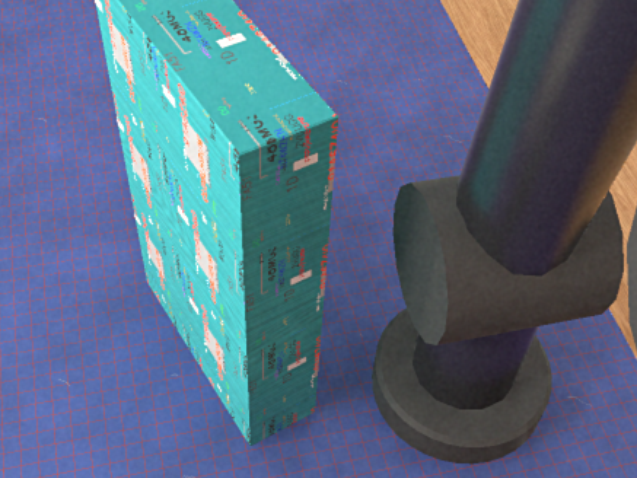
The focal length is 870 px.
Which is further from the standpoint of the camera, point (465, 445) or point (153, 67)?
point (465, 445)

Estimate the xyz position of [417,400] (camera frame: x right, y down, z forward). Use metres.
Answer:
(0.075, 0.121, 0.653)

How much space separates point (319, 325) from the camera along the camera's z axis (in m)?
0.588

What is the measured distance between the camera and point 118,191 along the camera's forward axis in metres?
0.825

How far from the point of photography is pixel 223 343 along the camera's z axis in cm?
60.3

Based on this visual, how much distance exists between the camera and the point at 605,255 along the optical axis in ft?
1.732

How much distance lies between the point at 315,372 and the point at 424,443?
10.0 centimetres

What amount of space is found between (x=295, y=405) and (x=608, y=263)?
0.256 m

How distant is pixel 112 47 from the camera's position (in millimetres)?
548

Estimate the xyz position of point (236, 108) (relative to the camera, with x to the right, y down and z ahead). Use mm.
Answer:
(-41, -66, 446)

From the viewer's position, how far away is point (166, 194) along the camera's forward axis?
1.892ft

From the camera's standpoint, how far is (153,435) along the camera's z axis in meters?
0.663

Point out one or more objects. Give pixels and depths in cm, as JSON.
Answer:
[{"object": "box", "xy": [222, 179], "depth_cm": 46.2}]

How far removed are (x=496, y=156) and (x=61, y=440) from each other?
1.316 feet

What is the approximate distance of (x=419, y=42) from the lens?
99.1 cm

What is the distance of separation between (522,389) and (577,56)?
34.7 cm
